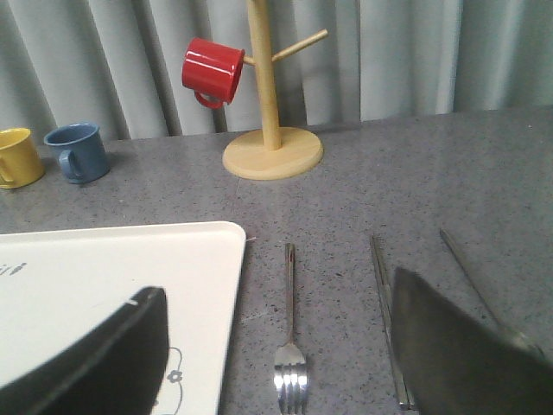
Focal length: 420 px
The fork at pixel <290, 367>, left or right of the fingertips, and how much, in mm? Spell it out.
Right nine millimetres.
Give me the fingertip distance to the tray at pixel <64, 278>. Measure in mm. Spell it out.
Three hundred ninety-four millimetres.
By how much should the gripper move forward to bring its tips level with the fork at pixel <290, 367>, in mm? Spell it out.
One hundred sixty-three millimetres.
